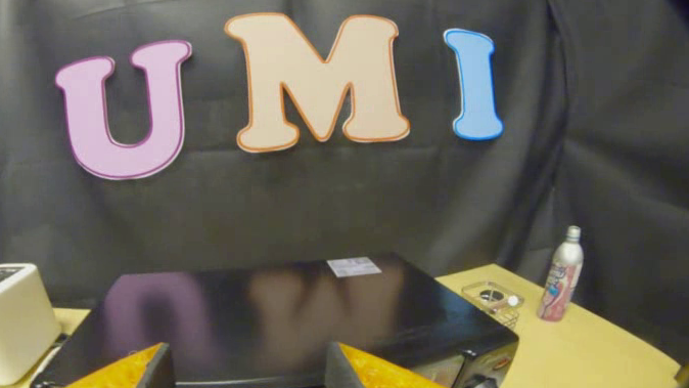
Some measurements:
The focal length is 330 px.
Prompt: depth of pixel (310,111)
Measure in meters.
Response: Pixel (310,111) sits about 0.610 metres away.

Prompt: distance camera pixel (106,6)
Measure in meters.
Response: The camera is 0.459 metres from pixel (106,6).

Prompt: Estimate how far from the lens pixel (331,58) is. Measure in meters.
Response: The depth is 0.609 metres.

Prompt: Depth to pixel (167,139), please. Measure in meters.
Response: I'd estimate 0.540 metres.

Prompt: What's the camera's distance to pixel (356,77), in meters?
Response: Maybe 0.628 metres.

